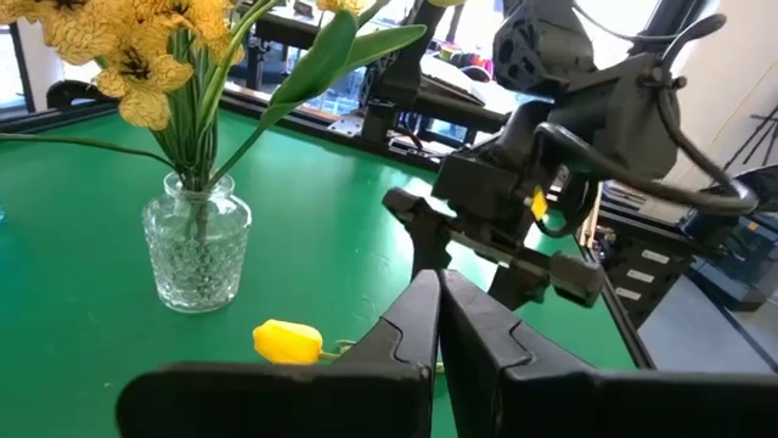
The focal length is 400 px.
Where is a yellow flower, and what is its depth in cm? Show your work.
Location: (144, 73)
Endpoints: (123, 117), (169, 30)
Apparent span = √((169 - 123)² + (117 - 30)²) = 98 px
True span ≈ 4.5 cm
Distance from the camera = focal length × true span / apparent span = 400 × 4.5 / 98 = 18.4 cm
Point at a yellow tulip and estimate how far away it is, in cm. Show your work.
Location: (287, 341)
Endpoints: (253, 337), (320, 349)
Apparent span = √((320 - 253)² + (349 - 337)²) = 68 px
True span ≈ 4.6 cm
Distance from the camera = focal length × true span / apparent span = 400 × 4.6 / 68 = 27.1 cm
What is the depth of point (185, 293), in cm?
29.5
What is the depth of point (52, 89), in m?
0.558
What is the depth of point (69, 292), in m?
0.299
